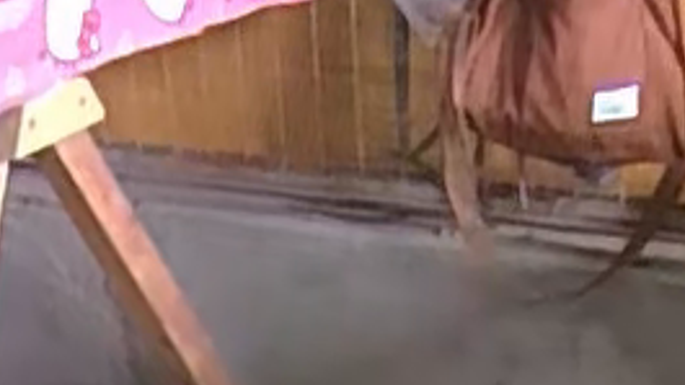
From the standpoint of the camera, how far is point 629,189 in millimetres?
1633

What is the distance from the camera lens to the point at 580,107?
1.540m

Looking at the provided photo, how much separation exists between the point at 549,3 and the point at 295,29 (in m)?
0.439

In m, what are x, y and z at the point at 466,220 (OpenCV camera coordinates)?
(0.144, 0.033, 1.805)

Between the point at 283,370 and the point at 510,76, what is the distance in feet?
1.674

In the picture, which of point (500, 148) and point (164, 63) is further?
point (164, 63)

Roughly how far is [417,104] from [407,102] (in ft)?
0.070

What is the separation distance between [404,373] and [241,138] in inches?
14.97

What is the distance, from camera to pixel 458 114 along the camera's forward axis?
1.654 meters

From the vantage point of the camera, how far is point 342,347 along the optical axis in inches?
71.93

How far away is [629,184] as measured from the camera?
162.2 cm

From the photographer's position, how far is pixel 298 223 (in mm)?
1900

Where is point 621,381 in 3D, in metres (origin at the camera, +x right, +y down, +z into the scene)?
(0.300, 0.202, 1.685)

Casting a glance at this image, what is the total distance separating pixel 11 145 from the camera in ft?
4.588

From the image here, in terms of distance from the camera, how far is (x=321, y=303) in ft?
6.100

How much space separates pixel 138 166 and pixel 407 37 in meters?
0.399

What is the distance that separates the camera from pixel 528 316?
5.530 ft

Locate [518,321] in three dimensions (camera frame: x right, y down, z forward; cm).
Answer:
(19.0, 14.0, 169.5)

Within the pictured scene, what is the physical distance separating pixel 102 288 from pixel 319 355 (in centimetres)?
36.0
